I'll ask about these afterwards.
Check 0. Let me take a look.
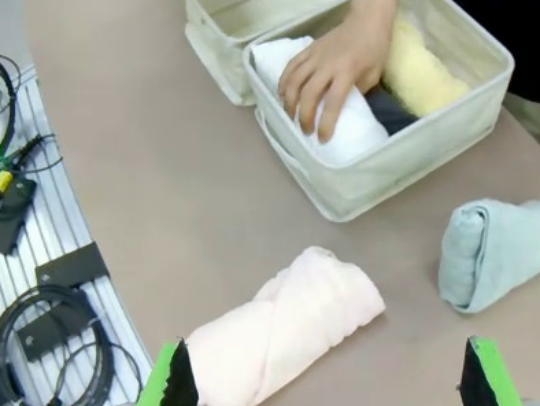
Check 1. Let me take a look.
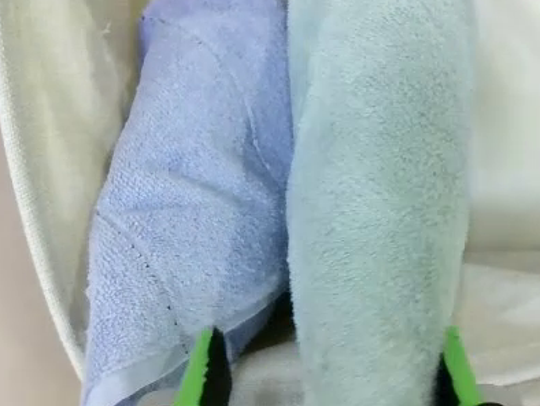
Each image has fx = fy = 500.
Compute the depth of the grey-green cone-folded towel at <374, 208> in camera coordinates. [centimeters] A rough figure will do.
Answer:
12 cm
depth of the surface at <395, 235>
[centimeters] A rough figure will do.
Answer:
12 cm
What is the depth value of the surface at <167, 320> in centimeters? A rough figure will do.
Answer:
16 cm
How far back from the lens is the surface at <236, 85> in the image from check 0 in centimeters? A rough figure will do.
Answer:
70 cm
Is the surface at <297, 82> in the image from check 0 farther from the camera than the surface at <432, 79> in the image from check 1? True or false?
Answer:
True
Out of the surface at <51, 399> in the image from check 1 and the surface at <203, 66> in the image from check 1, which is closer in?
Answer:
The surface at <203, 66> in the image from check 1
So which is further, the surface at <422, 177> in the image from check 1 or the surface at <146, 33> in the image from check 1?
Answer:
The surface at <146, 33> in the image from check 1
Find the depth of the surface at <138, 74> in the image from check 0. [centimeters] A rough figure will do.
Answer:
78 cm
